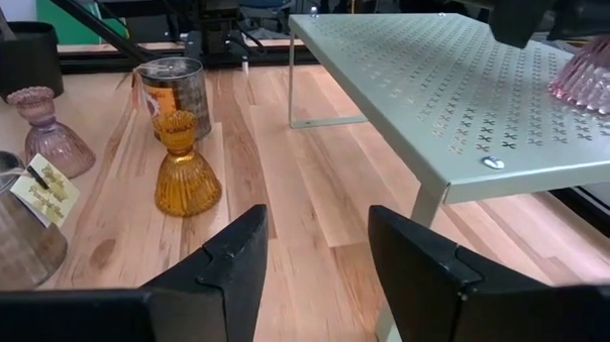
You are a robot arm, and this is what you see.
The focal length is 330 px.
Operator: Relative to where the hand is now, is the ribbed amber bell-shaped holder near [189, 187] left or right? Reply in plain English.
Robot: Should be left.
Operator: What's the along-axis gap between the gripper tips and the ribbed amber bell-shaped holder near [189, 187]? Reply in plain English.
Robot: Roughly 19.8 centimetres ahead of the tips.
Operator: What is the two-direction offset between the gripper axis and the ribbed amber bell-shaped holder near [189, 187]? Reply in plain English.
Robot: It's 11.5 centimetres to the left and 8.0 centimetres down.
